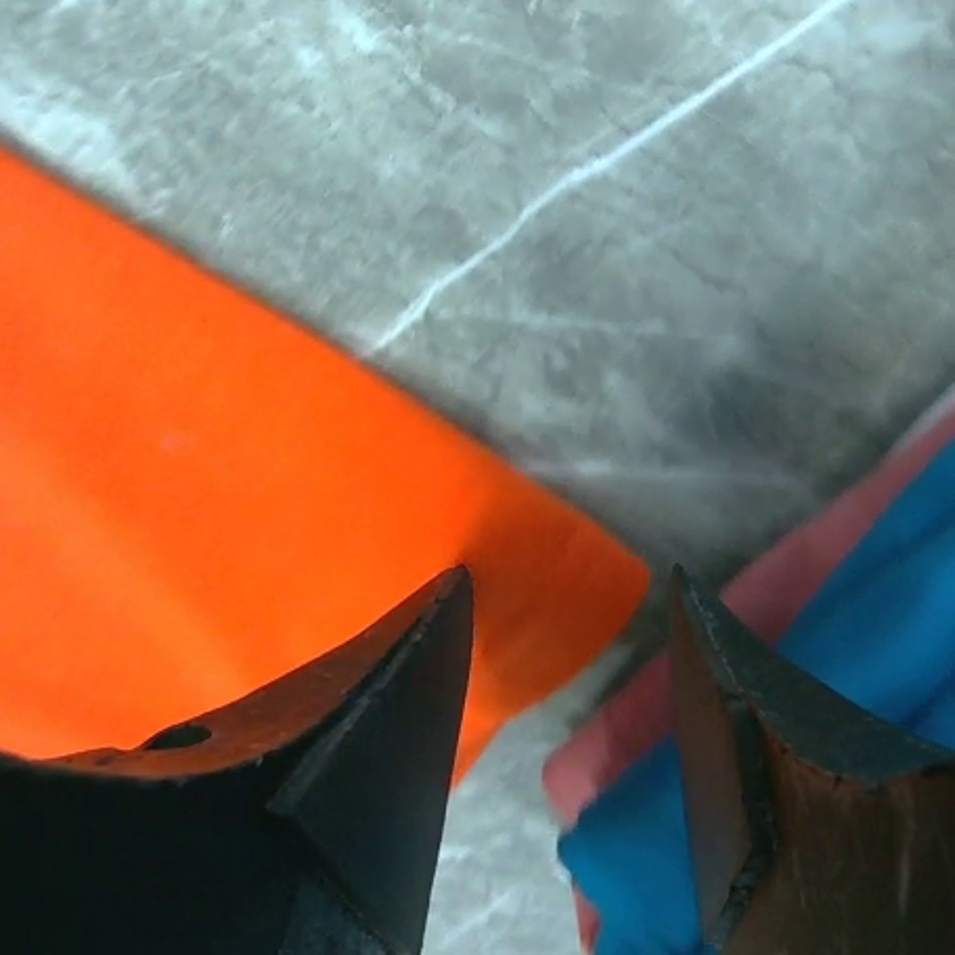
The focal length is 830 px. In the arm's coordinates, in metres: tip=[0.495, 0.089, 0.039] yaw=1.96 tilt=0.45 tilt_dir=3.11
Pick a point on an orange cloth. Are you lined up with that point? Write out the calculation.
Orange cloth: at (168, 499)
Going straight down, the gripper lands at: (556, 547)
Offset right in the picture ≈ -0.069 m
Offset up in the picture ≈ 0.016 m
Picture right, in the arm's axes = (cos(yaw), sin(yaw)) = (cos(1.96), sin(1.96)) = (-0.379, 0.925)
Picture up, in the arm's axes = (-sin(yaw), cos(yaw)) = (-0.925, -0.379)
Move = offset right × picture right + offset up × picture up = -0.069 × (-0.379, 0.925) + 0.016 × (-0.925, -0.379) = (0.011, -0.070) m
New position = tip + move = (0.495, 0.089) + (0.011, -0.070) = (0.506, 0.019) m
Length of the move = √(0.011² + (-0.070)²) = 0.071 m
Lined up (within 0.02 m)? 0.071 ≥ 0.02, so no
